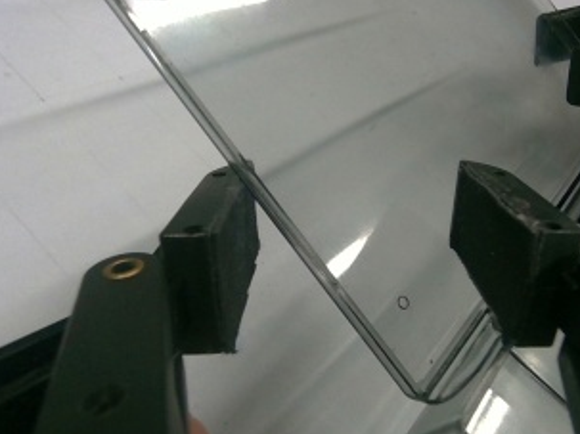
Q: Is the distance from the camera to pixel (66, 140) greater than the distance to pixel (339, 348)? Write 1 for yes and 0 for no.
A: 1
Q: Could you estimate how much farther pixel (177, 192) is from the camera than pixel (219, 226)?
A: 8.3 centimeters
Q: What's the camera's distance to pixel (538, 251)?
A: 6.1 centimeters
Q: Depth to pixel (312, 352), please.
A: 12.7 centimeters
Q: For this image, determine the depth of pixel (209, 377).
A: 11.7 centimeters
